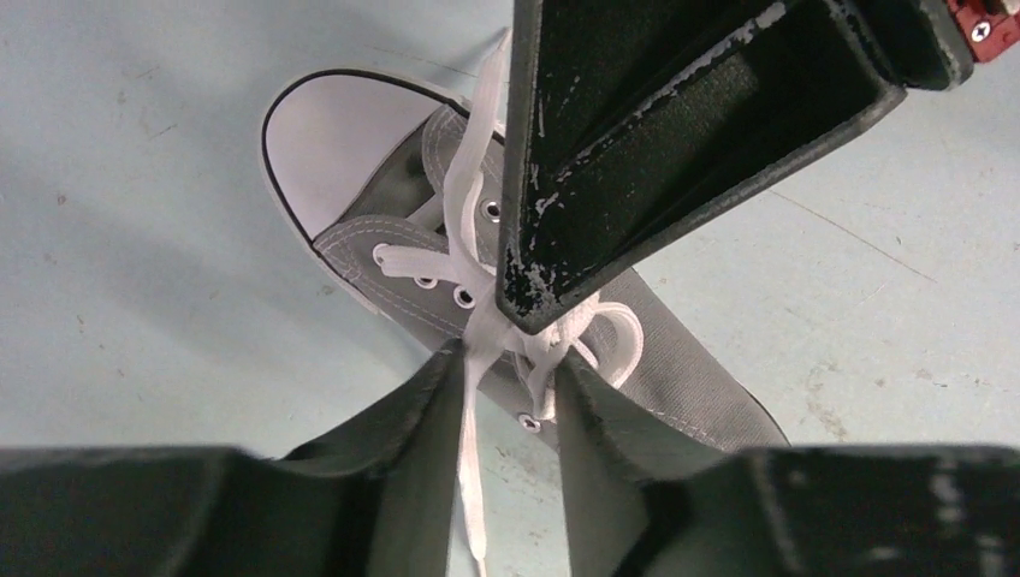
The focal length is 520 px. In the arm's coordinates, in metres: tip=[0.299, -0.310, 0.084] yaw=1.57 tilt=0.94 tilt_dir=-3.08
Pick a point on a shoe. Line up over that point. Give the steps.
Shoe: pixel (380, 161)
Spot straight below the gripper: (520, 339)
Gap right in the image ~ -0.048 m
Gap up in the image ~ 0.065 m
Image right, in the arm's axes = (cos(yaw), sin(yaw)) = (cos(1.57), sin(1.57)) = (0.001, 1.000)
Image up, in the arm's axes = (-sin(yaw), cos(yaw)) = (-1.000, 0.001)
Move = gap right * image right + gap up * image up = -0.048 * (0.001, 1.000) + 0.065 * (-1.000, 0.001) = (-0.065, -0.048) m
Goal = tip + move = (0.299, -0.310) + (-0.065, -0.048) = (0.234, -0.358) m
Length of the move = sqrt((-0.065)**2 + (-0.048)**2) = 0.081 m
Lined up before moving (within 0.02 m)? 0.081 >= 0.02, so no
